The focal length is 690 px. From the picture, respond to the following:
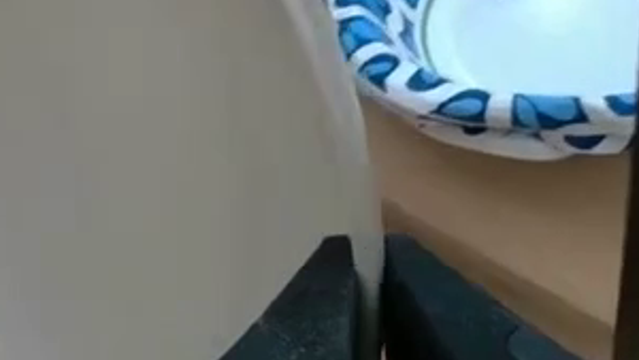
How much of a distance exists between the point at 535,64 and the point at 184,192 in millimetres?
183

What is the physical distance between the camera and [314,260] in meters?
0.095

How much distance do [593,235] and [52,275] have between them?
16.9 cm

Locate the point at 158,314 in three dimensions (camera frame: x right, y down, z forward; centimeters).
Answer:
(-3.5, 2.9, 15.2)

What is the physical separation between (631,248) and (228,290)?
0.100 m

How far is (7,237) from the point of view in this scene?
0.182 metres

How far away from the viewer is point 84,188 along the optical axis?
16.4cm

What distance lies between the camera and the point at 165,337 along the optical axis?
5.92 inches

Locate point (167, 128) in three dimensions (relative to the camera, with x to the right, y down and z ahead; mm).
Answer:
(-31, -11, 142)

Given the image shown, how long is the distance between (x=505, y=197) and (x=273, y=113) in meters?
0.154

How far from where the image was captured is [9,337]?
0.180 m

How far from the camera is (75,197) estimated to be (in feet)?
0.545

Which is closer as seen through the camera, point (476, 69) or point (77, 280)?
point (77, 280)

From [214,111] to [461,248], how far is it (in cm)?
14.1

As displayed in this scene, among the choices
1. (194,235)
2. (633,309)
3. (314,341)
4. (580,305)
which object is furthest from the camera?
(580,305)

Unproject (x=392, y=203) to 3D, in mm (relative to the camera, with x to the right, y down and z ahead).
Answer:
(28, 9, 266)

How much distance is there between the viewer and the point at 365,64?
23.1cm

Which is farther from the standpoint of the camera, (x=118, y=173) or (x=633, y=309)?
(x=633, y=309)

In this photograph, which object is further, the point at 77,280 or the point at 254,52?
the point at 77,280

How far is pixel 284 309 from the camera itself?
7.9 centimetres

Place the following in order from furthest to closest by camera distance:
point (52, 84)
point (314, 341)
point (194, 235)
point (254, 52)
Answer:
1. point (52, 84)
2. point (194, 235)
3. point (254, 52)
4. point (314, 341)

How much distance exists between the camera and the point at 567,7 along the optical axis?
0.286m

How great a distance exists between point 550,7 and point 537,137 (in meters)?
0.104
